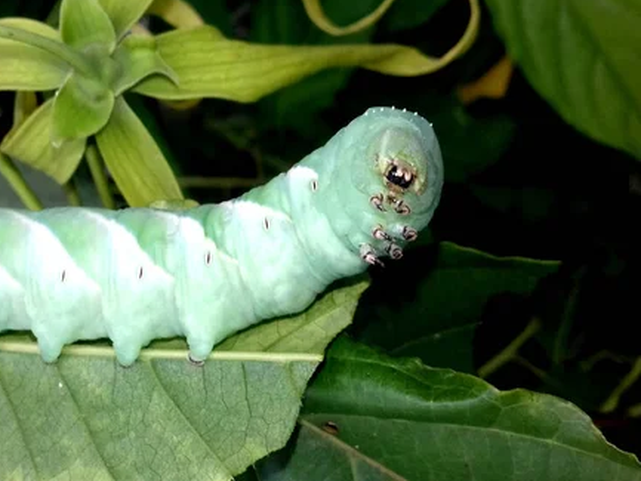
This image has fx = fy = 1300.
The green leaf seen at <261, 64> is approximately 7mm in width.
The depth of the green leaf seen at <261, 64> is 194mm.
